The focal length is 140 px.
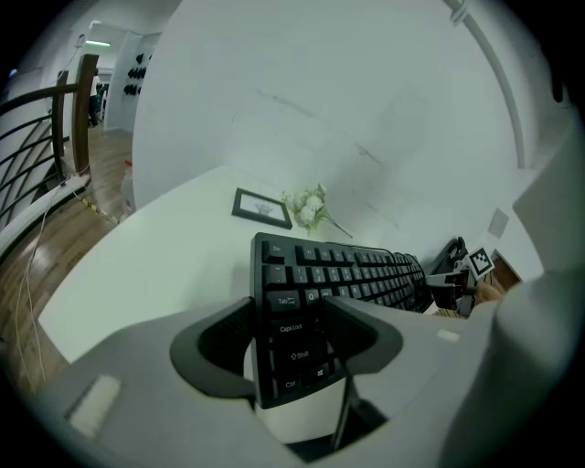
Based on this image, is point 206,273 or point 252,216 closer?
point 206,273

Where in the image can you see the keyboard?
(338, 275)

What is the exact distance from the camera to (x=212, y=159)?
17.65 inches

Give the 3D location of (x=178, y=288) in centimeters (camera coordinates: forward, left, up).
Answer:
(13.7, 13.8, -7.0)

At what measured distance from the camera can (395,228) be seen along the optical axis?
59.2 cm

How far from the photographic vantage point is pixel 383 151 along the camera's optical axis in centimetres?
40.6

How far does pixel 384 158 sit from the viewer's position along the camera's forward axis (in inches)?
16.56

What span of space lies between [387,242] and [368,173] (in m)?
0.397

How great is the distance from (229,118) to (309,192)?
0.380 meters

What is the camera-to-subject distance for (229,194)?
0.333 meters

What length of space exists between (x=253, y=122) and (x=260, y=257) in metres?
0.480

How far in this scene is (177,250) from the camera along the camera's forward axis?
0.552 ft

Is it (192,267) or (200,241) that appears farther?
(200,241)

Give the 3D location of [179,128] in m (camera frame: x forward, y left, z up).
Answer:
(0.369, 0.427, 0.403)

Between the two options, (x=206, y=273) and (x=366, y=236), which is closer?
(x=206, y=273)

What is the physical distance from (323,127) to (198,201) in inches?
16.99

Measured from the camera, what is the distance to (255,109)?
354 mm

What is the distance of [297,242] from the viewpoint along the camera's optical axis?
124mm
